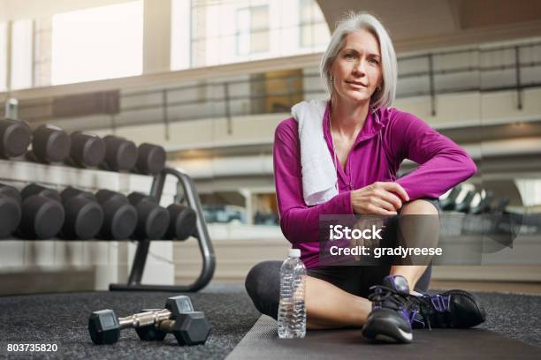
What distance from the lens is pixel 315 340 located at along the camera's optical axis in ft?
4.73

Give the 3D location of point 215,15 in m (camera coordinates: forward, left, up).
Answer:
(4.91, 0.45, 1.34)

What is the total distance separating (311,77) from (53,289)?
2.86m

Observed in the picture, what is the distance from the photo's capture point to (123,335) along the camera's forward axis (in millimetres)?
1594

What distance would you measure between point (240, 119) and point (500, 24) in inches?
104

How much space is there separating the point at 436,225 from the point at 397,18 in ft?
9.62

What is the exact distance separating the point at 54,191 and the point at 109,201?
0.87ft

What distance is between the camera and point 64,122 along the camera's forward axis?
6641 millimetres

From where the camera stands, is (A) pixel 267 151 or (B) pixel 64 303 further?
(A) pixel 267 151

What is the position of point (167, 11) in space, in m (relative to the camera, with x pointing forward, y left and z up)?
(4.48, 0.76, 1.25)

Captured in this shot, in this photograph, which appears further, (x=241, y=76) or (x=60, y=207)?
(x=241, y=76)

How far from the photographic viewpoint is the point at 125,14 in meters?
3.95

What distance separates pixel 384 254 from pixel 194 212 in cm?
188

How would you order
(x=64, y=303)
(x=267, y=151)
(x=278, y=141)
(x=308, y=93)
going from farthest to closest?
(x=267, y=151) > (x=308, y=93) > (x=64, y=303) > (x=278, y=141)

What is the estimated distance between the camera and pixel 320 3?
419 cm

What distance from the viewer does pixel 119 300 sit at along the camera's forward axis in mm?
2697

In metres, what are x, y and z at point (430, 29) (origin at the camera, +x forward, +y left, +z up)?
(4.20, -1.11, 1.05)

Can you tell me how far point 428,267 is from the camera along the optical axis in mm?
1683

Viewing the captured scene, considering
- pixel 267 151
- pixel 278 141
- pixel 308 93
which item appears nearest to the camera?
pixel 278 141

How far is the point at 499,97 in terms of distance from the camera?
4.35 meters

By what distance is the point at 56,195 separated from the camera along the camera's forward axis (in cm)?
279

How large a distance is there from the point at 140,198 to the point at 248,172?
350 cm

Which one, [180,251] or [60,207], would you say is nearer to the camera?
[60,207]
